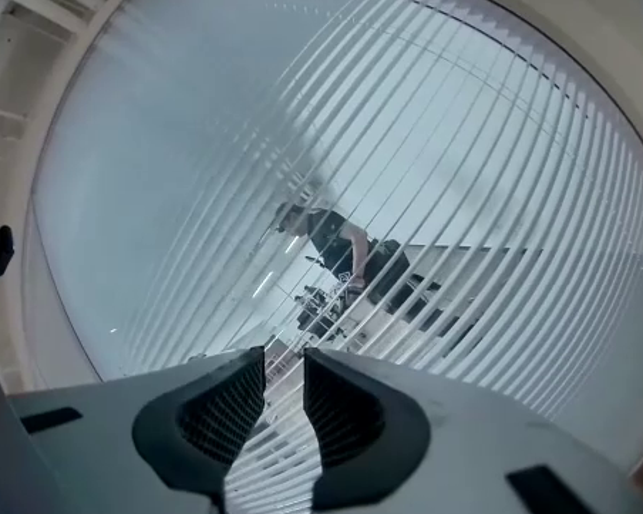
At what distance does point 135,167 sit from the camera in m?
0.276

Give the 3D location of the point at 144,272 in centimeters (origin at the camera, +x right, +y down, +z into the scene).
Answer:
(-29.7, 3.3, 28.9)

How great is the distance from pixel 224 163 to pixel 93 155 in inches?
16.58

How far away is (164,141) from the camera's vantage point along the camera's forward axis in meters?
0.262

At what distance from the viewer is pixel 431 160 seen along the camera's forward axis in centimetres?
21.2

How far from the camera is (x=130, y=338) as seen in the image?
1.017ft

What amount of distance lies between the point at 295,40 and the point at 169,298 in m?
0.435

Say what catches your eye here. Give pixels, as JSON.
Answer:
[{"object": "blinds", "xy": [464, 158]}]

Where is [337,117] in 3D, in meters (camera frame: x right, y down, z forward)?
(0.025, -0.164, 0.227)

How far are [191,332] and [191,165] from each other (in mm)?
255

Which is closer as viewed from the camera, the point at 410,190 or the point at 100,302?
the point at 410,190

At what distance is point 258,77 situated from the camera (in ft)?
0.752

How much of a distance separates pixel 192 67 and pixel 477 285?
504 millimetres

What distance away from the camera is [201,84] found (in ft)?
0.795

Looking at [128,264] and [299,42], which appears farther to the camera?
[128,264]

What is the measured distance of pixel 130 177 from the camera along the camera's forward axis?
0.280 meters

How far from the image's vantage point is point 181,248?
0.896 feet
